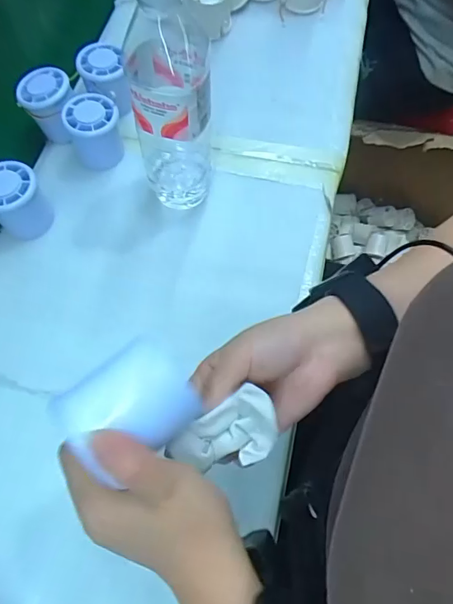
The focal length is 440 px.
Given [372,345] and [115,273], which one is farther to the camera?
[115,273]

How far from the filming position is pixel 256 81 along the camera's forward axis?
53.6 cm

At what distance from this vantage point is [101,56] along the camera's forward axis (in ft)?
1.561

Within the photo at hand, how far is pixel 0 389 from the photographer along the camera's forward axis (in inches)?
15.46

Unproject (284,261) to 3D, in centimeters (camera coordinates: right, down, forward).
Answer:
(6.0, -4.2, 45.9)

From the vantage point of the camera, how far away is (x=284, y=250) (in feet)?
1.522

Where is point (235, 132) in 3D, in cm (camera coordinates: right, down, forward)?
(1.1, -20.1, 52.7)

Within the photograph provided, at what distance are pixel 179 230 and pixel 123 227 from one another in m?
0.059

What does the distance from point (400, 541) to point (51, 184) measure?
463 millimetres

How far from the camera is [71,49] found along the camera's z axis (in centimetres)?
140.5

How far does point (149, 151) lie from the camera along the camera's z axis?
17.91 inches

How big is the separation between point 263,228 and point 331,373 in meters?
0.239

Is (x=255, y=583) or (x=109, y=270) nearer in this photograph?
(x=255, y=583)

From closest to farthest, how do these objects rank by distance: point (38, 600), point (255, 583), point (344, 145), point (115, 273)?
point (255, 583) → point (38, 600) → point (115, 273) → point (344, 145)

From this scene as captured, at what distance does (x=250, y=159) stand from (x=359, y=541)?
16.90 inches

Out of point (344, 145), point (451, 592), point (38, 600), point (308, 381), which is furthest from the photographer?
point (344, 145)

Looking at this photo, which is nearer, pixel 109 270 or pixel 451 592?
pixel 451 592

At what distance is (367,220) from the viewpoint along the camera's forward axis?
1160mm

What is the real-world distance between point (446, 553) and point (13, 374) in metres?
0.376

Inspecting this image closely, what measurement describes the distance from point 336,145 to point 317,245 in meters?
0.145

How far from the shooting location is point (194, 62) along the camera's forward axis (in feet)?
1.204

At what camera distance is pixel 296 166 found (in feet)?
1.648

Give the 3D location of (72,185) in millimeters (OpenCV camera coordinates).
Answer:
(-166, -126, 480)
